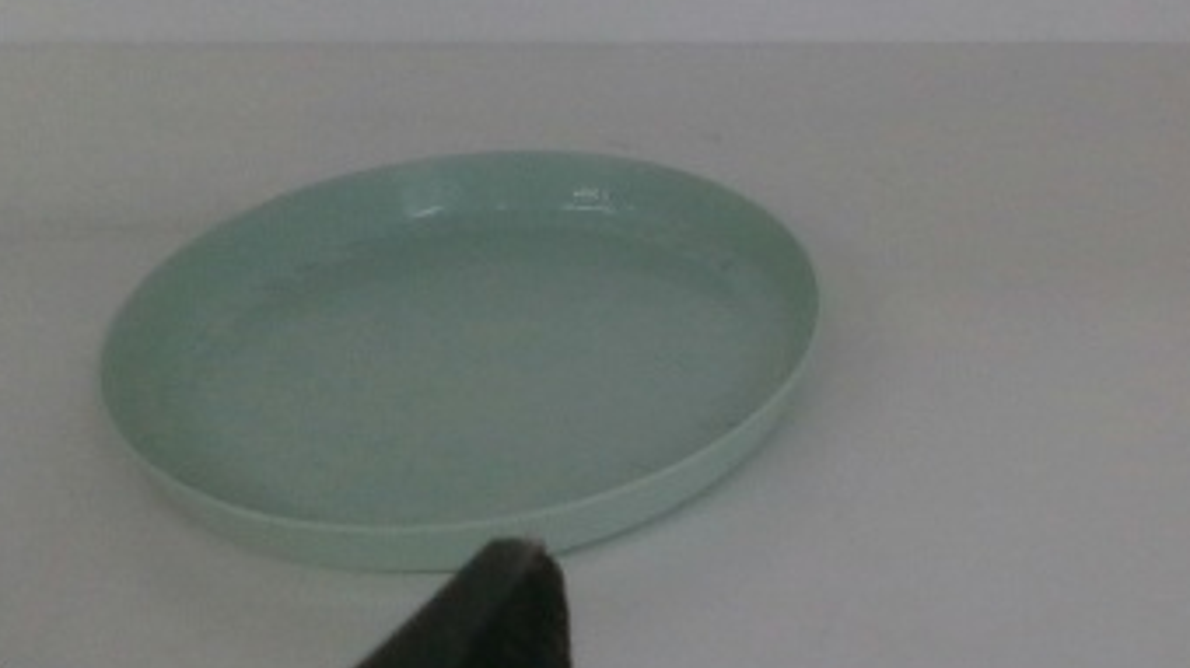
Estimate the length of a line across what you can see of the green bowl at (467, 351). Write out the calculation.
Real size ≈ 18.5 cm
Edge pixels: (115, 421), (818, 297)
Apparent size = sqrt((818 - 115)^2 + (421 - 297)^2) = 714 px
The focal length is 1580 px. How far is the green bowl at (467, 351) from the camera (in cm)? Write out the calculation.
Depth = focal length * real size / apparent size = 1580 * 18.5 / 714 = 40.9 cm
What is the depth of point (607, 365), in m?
0.441
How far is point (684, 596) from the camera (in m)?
0.361
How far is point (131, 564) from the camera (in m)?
0.370
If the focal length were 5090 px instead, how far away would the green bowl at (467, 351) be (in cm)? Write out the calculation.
Depth = focal length * real size / apparent size = 5090 * 18.5 / 714 = 131.9 cm
